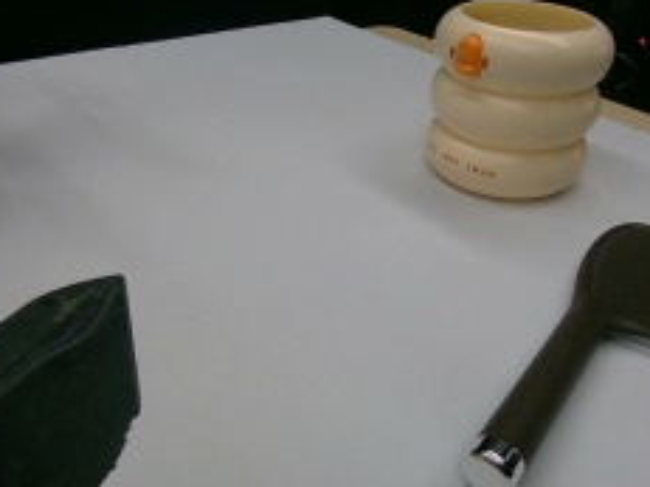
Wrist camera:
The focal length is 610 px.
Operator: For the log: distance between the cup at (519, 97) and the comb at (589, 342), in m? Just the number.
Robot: 0.15
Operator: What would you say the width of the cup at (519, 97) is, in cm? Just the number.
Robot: 10
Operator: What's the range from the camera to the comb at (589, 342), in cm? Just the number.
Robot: 25
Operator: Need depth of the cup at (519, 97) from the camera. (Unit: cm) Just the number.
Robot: 33
